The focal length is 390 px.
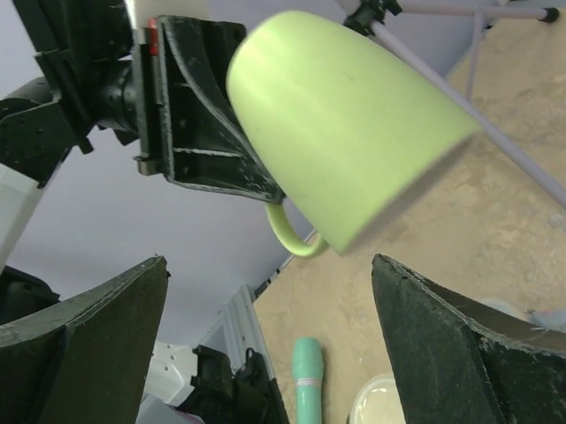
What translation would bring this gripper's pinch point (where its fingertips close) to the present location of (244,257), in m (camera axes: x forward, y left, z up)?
(0.659, 0.075, -0.068)

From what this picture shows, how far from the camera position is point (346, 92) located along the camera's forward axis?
0.15m

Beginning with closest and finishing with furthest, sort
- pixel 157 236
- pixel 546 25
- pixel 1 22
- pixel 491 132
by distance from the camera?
pixel 491 132
pixel 1 22
pixel 546 25
pixel 157 236

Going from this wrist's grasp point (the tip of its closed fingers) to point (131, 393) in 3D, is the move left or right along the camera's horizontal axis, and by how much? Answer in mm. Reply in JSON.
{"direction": "left", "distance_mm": 38}

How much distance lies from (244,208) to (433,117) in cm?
63.0

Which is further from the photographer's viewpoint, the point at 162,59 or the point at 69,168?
the point at 69,168

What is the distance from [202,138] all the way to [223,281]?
2.035 ft

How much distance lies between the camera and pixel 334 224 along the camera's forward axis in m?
0.16

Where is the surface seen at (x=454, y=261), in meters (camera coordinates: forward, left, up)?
(0.481, -0.212, -0.061)

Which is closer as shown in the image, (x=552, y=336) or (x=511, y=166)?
(x=552, y=336)

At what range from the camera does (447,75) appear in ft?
2.42

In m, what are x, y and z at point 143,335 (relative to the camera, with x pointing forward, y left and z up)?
(0.120, 0.044, -0.039)

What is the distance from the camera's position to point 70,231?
69.2 centimetres

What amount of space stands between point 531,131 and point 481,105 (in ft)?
0.36

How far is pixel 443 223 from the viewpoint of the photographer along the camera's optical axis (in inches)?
20.66

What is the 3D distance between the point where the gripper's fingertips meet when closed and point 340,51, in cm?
9.9

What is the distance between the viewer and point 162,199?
70.9 centimetres

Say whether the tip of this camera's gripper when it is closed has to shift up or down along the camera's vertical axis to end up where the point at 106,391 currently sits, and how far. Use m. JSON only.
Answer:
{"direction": "down", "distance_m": 0.017}

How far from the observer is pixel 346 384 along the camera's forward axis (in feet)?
1.65

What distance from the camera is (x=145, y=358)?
0.398 feet

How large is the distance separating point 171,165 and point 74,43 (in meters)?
0.11

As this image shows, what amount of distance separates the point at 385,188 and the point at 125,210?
0.65 metres

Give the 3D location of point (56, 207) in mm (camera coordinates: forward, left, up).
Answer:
(667, 405, 9)

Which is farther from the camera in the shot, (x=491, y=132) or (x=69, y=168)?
(x=69, y=168)

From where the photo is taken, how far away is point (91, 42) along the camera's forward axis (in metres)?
0.26

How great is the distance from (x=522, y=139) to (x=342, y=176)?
0.46 meters

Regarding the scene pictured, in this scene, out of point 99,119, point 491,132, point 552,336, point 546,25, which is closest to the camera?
point 552,336
